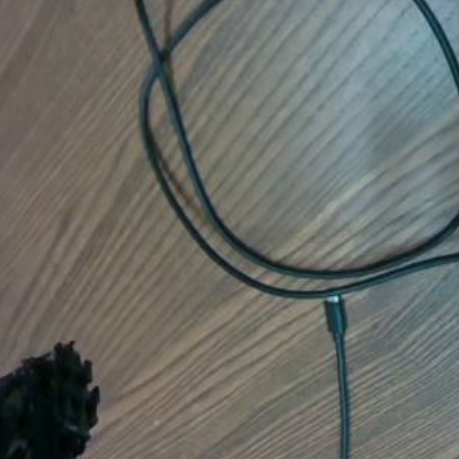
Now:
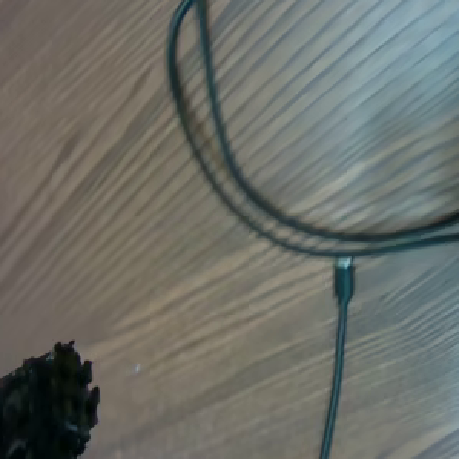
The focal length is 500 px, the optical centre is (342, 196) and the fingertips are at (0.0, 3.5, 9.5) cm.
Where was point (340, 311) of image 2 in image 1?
[336, 346]
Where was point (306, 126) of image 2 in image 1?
[278, 174]
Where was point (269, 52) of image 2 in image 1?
[233, 109]
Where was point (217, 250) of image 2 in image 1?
[213, 302]
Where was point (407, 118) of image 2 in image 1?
[371, 154]
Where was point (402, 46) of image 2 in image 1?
[356, 86]
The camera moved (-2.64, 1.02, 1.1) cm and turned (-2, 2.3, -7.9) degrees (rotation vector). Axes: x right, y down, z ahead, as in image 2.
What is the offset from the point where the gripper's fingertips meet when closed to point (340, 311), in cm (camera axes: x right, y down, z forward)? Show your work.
Same point in image 1: (336, 346)
Lens distortion: small
Without the rotation = (336, 346) rotated by (2, -2.3, 7.9) degrees = (297, 324)
Disparity in x = 297 - 340 = -43 px
Pixels from centre = 297 - 342 = -45 px
Depth = (focal length * move right - pixels from centre * move ahead) / disparity = (500 * (-2.64) - (-45) * 1.1) / (-43) = (-1320 - (-49.5)) / (-43) = -1270.5 / (-43) = 29.5 cm
Right of the camera = (x - centre x) * depth / focal length = (340 - 342) * 29.5 / 500 = -0.1 cm
Down from the camera = (y - centre y) * depth / focal length = (311 - 196) * 29.5 / 500 = 6.8 cm
Offset = (right, down, depth) - fingertips = (-0.1, 6.8, 29.5) - (0.0, 3.5, 9.5) = (-0.1, 3.3, 20.0) cm
Would closing now pinch that exact spot? no
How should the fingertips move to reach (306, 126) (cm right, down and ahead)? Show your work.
Same point in image 1: (278, 174)
Lens distortion: small
Without the rotation = (278, 174) rotated by (2, -2.3, 7.9) degrees = (262, 146)
Disparity in x = 262 - 306 = -44 px
Pixels from centre = 262 - 342 = -80 px
Depth = (focal length * move right - pixels from centre * move ahead) / disparity = (500 * (-2.64) - (-80) * 1.1) / (-44) = (-1320 - (-88)) / (-44) = -1232 / (-44) = 28.0 cm
Right of the camera = (x - centre x) * depth / focal length = (306 - 342) * 28.0 / 500 = -2.0 cm
Down from the camera = (y - centre y) * depth / focal length = (126 - 196) * 28.0 / 500 = -3.9 cm
Offset = (right, down, depth) - fingertips = (-2.0, -3.9, 28.0) - (0.0, 3.5, 9.5) = (-2.0, -7.4, 18.5) cm
Would closing now pinch that exact spot? no
